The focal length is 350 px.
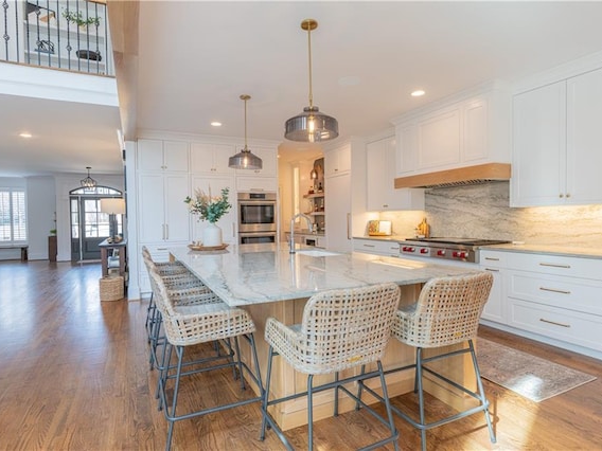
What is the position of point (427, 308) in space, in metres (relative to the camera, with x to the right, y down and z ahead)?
(0.60, 0.39, 1.65)

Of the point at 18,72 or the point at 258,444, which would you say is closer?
the point at 258,444

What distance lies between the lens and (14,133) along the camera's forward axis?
5.03 meters

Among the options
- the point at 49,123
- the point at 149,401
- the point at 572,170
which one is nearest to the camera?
the point at 149,401

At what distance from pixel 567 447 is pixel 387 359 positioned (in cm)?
94

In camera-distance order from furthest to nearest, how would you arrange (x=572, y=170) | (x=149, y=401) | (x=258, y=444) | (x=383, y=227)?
(x=383, y=227), (x=572, y=170), (x=149, y=401), (x=258, y=444)

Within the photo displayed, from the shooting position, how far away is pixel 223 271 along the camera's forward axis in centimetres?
218

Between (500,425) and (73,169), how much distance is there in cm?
1033

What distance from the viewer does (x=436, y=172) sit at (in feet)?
13.2

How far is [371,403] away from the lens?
7.01 feet

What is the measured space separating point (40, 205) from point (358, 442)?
38.2ft

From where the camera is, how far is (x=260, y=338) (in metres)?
2.23

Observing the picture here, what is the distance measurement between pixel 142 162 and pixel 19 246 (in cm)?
815

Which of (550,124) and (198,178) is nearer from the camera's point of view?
(550,124)

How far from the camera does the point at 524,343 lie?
10.3 feet

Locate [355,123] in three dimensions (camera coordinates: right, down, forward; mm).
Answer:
(733, -1378, 4688)

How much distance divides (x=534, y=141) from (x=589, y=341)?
1.81m

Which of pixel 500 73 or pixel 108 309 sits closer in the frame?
pixel 500 73

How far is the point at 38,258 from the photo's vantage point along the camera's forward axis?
10.2m

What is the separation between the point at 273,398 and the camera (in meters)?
2.02

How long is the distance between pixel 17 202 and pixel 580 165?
518 inches

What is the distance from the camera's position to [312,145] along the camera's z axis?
6.10 metres

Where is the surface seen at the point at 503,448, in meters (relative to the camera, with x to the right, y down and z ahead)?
(1.01, 1.11, 1.75)
